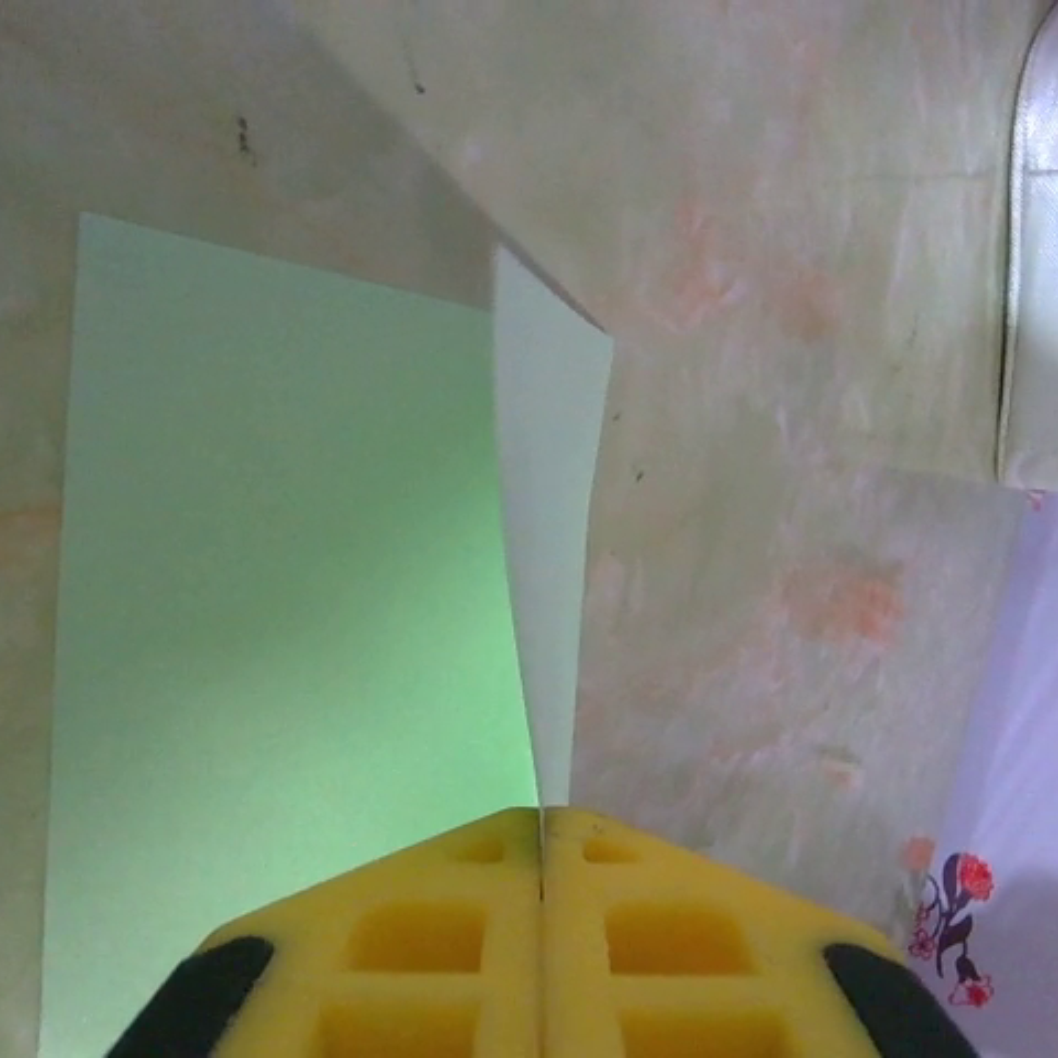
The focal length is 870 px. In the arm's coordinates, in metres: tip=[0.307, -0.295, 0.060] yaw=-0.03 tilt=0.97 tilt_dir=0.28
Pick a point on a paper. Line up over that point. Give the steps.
Paper: at (285, 704)
Where the gripper would land: (284, 691)
Gap right in the picture: about 0.000 m
Gap up in the picture: about -0.002 m
Picture right, in the arm's axes = (cos(yaw), sin(yaw)) = (cos(-0.03), sin(-0.03)) = (1.000, -0.030)
Picture up, in the arm's axes = (-sin(yaw), cos(yaw)) = (0.030, 1.000)
Move = gap right * picture right + gap up * picture up = 0.000 * (1.000, -0.030) + (-0.002) * (0.030, 1.000) = (0.000, -0.002) m
Goal = tip + move = (0.307, -0.295) + (0.000, -0.002) = (0.307, -0.297) m
Length of the move = sqrt(0.000^2 + (-0.002)^2) = 0.002 m
Lined up to begin with (within 0.02 m)? 0.002 < 0.02, so yes
